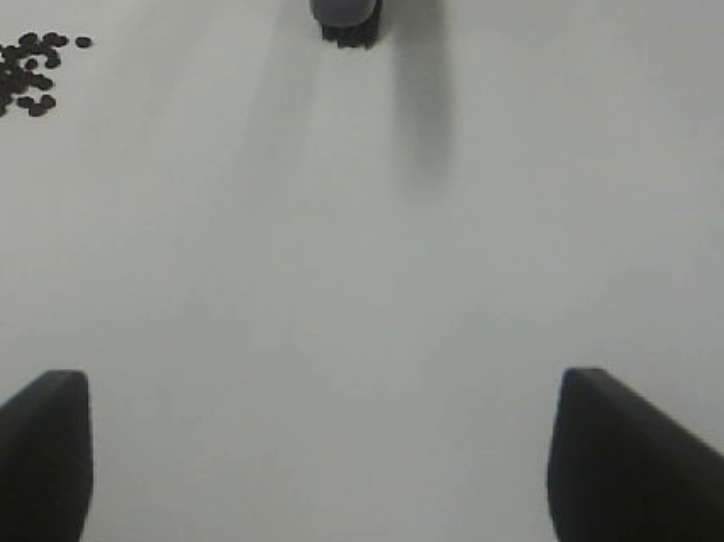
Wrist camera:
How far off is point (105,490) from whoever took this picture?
35.4 centimeters.
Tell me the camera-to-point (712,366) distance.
The camera is 38.3 centimeters from point (712,366).
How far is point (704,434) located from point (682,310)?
Somewhere around 6.0 centimeters.
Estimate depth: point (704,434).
Estimated at 36.5 centimeters.
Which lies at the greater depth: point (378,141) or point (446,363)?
Point (378,141) is more distant.
